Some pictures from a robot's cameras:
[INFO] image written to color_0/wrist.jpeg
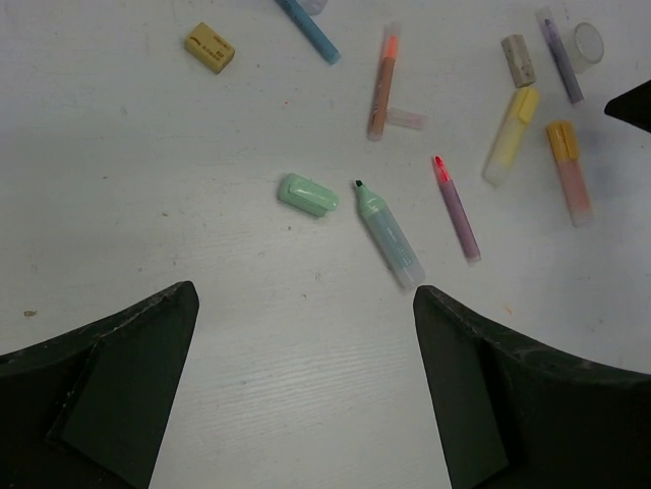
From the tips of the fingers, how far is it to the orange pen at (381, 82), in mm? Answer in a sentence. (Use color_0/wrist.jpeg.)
The gap from the gripper tips to the orange pen at (381, 82) is around 277 millimeters.

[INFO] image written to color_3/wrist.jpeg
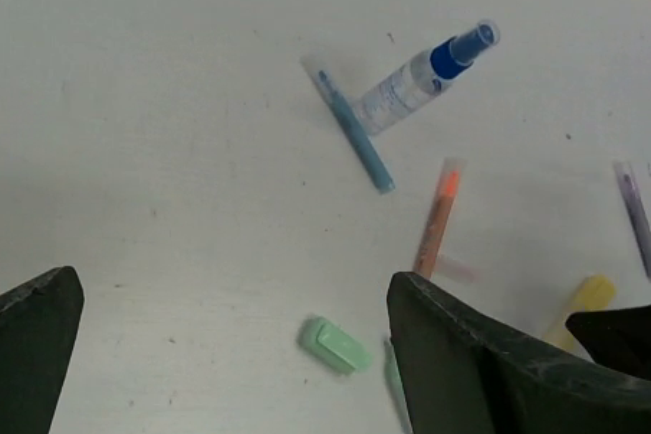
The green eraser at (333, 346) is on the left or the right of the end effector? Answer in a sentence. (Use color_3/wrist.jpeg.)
For alignment with the green eraser at (333, 346), the direction of travel is right.

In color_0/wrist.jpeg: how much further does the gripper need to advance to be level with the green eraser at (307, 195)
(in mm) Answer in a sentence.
The forward distance from the fingertips along the tool axis to the green eraser at (307, 195) is 150 millimeters.

